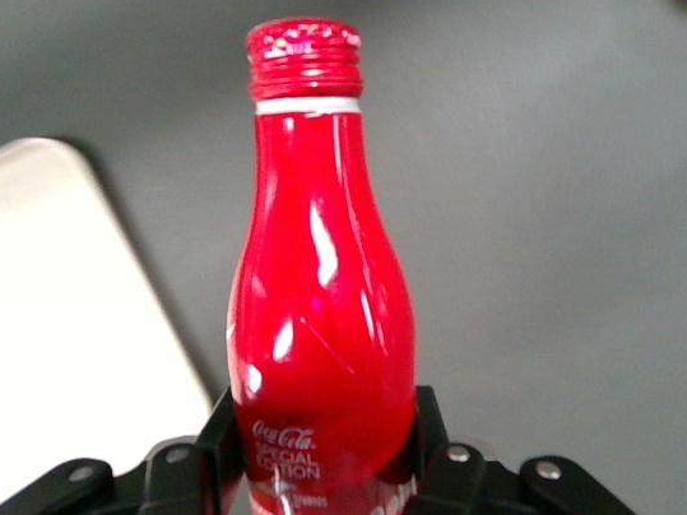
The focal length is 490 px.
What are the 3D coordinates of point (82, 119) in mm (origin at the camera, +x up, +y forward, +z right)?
(105, 370, -198)

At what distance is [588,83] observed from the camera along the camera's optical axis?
35.8 cm

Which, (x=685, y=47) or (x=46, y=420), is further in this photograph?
(x=46, y=420)

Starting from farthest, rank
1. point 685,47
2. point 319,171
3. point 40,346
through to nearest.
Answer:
point 40,346
point 685,47
point 319,171

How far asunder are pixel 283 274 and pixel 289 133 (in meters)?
0.030

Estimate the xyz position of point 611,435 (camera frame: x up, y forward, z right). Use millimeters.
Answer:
(-146, 399, 219)

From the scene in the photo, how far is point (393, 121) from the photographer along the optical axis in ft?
1.199

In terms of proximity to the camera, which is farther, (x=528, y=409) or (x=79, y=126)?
(x=528, y=409)

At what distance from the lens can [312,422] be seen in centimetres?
10.9

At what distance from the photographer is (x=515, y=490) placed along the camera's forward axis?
0.334 feet

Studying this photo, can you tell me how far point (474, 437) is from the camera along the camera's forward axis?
1.316 ft

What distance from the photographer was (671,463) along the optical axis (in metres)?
0.402

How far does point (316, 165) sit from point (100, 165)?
1.078 ft

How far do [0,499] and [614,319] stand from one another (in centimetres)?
52.1

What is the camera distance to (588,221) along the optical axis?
37.4 cm

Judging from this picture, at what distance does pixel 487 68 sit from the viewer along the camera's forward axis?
1.176 ft

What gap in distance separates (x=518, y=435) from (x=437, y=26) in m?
0.328

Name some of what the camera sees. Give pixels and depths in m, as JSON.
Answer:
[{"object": "tray", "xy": [45, 318], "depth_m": 0.391}, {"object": "bottle", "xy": [319, 318], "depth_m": 0.105}]
